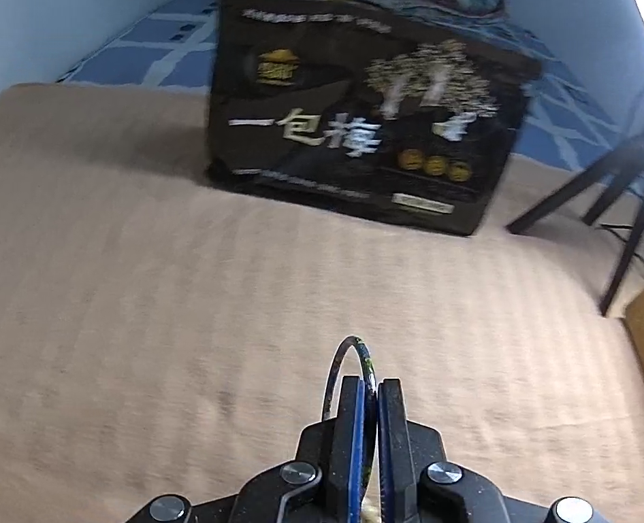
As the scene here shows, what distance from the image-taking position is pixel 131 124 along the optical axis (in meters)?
0.365

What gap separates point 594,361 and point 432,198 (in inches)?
7.49

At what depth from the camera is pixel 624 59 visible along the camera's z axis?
125.5 cm

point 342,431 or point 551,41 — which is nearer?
point 342,431

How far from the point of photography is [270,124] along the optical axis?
0.989 ft

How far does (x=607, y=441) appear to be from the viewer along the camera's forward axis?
0.764 ft

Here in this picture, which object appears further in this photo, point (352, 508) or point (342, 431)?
point (342, 431)

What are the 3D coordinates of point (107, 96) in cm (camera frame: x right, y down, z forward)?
(-23.7, -18.0, 39.0)

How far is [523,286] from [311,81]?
0.235 meters

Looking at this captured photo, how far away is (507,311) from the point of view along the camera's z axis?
299mm

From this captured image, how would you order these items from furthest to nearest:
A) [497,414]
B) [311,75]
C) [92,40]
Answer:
[92,40], [311,75], [497,414]

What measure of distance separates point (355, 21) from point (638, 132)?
0.248m

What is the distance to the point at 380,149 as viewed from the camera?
0.308 meters

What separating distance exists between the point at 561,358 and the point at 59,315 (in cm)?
35.7

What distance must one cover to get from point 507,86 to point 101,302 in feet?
1.040

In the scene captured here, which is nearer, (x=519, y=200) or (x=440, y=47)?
(x=440, y=47)

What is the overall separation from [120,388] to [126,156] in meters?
0.214

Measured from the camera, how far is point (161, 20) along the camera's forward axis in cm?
62.3

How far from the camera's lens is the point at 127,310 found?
24.5 centimetres

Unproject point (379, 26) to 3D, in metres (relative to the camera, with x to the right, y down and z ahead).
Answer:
(0.035, -0.159, 0.251)

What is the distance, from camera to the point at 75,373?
0.690 ft

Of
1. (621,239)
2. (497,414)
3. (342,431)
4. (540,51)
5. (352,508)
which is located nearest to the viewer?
(352,508)

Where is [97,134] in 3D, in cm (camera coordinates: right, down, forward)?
(-21.6, -12.2, 34.8)
